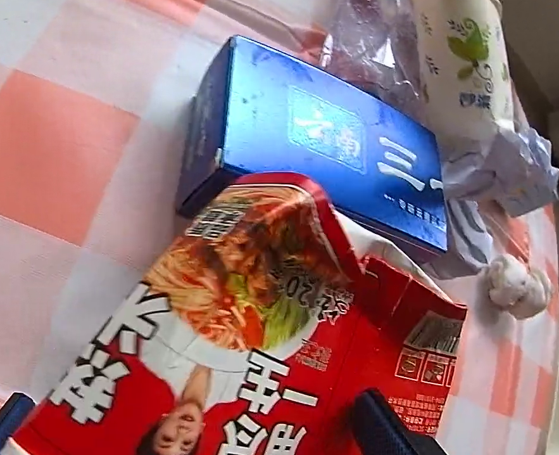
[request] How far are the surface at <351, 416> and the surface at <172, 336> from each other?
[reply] 2.7 in.
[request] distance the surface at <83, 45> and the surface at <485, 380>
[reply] 12.3 in.
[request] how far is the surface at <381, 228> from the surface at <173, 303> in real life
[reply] 3.5 in.
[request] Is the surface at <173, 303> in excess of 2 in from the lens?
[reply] Yes.
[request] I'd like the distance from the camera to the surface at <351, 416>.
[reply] 4.4 in.
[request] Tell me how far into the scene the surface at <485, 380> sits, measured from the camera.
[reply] 9.5 in.
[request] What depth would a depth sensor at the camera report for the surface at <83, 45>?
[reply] 5.4 in.
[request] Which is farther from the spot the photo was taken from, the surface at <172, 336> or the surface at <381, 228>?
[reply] The surface at <381, 228>.
